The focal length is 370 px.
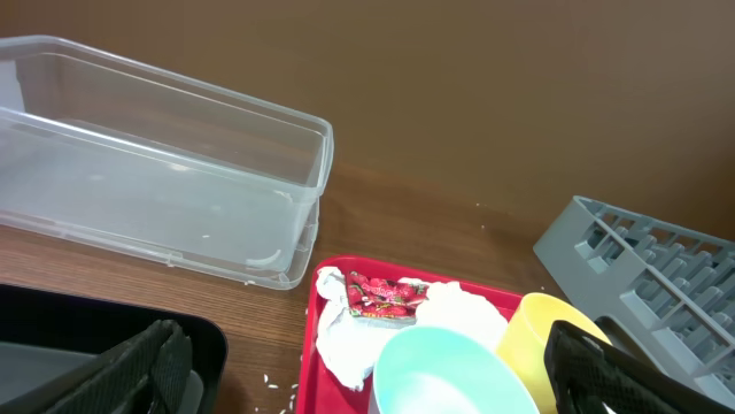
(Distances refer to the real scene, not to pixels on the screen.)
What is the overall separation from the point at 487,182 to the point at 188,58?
0.509 m

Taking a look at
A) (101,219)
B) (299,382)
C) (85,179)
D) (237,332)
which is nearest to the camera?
(299,382)

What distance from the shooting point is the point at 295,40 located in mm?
519

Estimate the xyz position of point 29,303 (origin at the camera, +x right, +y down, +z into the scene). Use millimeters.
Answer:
(-198, 56, 216)

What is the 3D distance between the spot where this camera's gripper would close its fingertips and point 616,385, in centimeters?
5.4

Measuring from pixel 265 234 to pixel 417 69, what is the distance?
336 millimetres

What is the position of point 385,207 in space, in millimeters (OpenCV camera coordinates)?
(25, 0, 538)

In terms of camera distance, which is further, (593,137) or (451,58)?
(593,137)

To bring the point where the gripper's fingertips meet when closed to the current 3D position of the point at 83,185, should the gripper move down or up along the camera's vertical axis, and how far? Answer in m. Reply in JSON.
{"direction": "up", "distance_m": 0.055}

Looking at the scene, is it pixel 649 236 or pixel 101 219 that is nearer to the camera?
pixel 101 219

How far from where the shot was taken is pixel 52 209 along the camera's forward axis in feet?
1.018

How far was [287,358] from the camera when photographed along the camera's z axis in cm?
28.2

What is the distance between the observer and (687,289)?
1.885ft

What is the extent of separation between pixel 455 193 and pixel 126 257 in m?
0.505

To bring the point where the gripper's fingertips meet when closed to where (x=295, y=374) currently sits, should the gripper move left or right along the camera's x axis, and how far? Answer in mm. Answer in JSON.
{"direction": "left", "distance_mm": 52}

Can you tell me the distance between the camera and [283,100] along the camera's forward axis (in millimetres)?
559

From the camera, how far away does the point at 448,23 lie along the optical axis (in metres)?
0.521

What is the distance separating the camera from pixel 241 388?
252 mm

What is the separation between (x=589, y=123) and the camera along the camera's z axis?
61.3 cm

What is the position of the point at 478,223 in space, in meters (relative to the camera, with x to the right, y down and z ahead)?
(0.177, 0.025, 0.597)

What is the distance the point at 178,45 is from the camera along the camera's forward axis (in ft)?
1.678

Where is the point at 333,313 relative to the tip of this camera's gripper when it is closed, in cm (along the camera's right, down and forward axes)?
(-2.8, 5.5, 21.9)

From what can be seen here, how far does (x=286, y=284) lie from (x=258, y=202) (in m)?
0.128

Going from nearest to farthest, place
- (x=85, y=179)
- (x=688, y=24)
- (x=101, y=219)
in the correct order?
1. (x=101, y=219)
2. (x=85, y=179)
3. (x=688, y=24)

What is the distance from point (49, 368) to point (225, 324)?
10.5 centimetres

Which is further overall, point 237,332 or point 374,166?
point 374,166

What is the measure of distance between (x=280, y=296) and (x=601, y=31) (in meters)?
0.578
